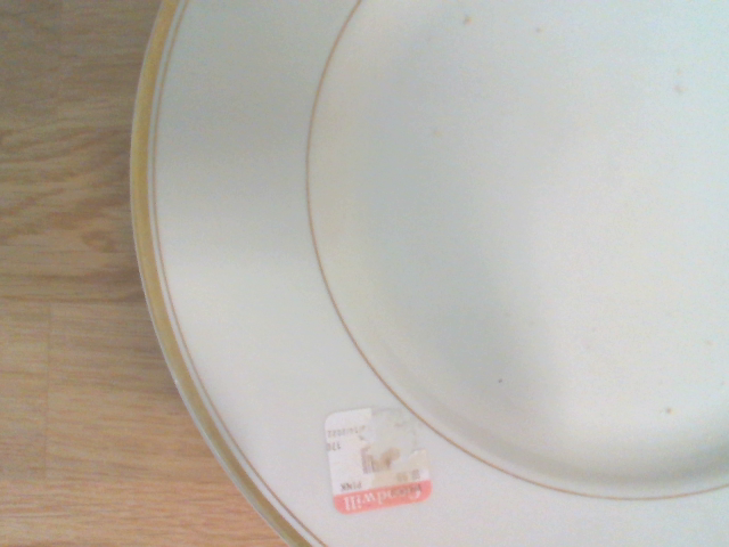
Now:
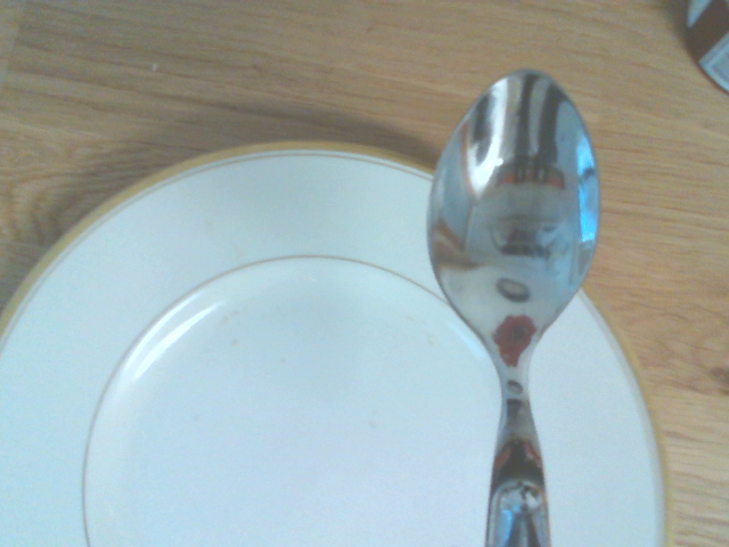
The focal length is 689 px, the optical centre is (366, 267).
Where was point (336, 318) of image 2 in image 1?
out of view
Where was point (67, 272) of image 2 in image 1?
out of view
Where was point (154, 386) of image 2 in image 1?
[378, 101]
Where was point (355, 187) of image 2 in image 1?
out of view
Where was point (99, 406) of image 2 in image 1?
[314, 136]
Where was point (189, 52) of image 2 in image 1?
out of view
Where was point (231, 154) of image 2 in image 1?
out of view
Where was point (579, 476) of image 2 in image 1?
out of view
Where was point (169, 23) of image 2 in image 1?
out of view
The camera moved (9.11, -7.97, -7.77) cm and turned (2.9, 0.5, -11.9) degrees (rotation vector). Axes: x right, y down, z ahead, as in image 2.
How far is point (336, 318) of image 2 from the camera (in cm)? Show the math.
Match in image 1: out of view, so can't triangulate
Depth by eye ≈ 27.2 cm
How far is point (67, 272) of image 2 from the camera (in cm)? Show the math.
Match in image 1: out of view, so can't triangulate
Depth by eye ≈ 25.9 cm
